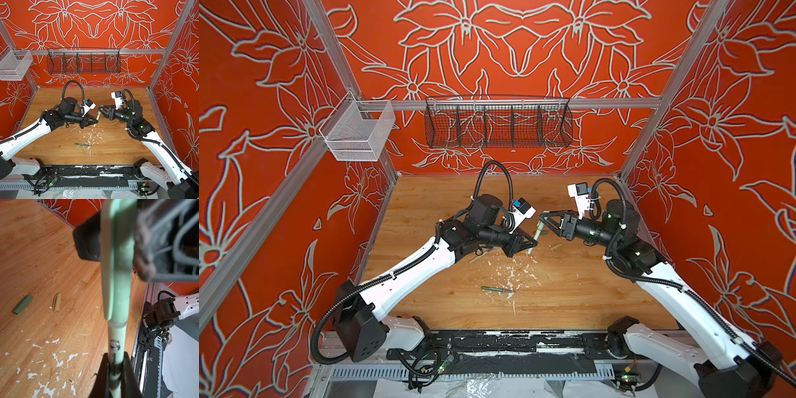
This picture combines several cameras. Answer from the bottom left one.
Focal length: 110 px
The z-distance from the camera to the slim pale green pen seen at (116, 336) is 6.9 centimetres.
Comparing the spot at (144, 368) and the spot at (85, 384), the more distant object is the spot at (144, 368).
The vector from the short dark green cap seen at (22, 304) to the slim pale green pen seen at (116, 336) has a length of 34.5 centimetres.
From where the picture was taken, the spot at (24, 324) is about 32.5 centimetres away.
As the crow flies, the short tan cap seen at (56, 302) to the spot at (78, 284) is 10.5 centimetres.
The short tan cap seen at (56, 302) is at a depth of 37.0 centimetres.
